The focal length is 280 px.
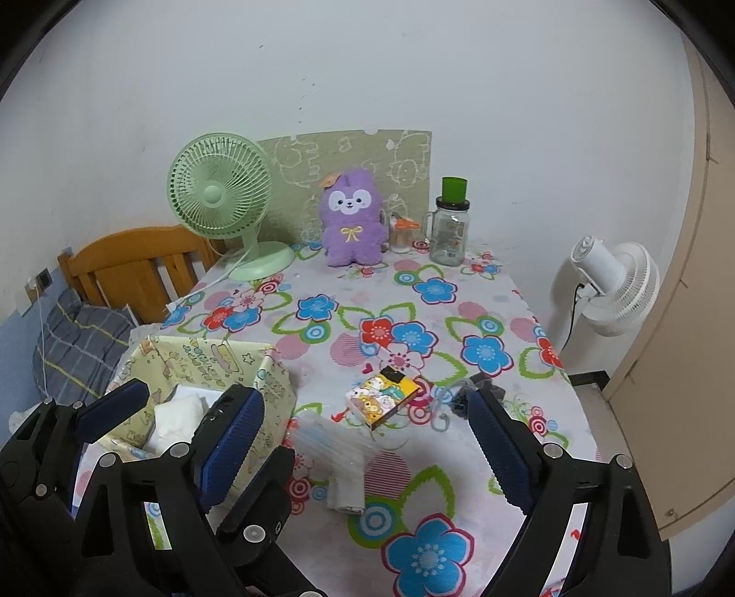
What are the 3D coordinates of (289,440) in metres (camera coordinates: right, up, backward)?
(-0.084, -0.139, -0.284)

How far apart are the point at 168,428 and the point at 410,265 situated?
53.0cm

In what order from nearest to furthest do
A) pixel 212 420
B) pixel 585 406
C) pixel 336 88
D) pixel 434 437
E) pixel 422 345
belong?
pixel 212 420
pixel 434 437
pixel 422 345
pixel 336 88
pixel 585 406

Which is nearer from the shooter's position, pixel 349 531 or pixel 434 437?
pixel 349 531

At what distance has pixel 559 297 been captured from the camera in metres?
0.789

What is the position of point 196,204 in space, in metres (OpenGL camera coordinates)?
(-0.311, 0.204, -0.425)

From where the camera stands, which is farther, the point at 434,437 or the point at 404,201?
the point at 404,201

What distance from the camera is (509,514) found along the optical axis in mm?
203

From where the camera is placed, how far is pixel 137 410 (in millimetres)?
117

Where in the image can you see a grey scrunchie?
(464,397)

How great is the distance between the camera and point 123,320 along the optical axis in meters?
0.760

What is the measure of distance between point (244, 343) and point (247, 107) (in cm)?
58.9

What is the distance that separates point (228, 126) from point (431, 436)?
0.763 metres

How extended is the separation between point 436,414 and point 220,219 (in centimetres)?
48.1

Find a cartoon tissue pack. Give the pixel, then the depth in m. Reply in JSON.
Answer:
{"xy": [384, 395], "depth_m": 0.311}

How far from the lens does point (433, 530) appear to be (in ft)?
0.666

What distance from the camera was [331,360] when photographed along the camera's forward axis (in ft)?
1.274

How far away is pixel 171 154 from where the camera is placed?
1.789 ft

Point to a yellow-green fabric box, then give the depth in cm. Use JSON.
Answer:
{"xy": [202, 363], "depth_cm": 29.6}

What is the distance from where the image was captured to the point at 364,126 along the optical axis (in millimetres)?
542
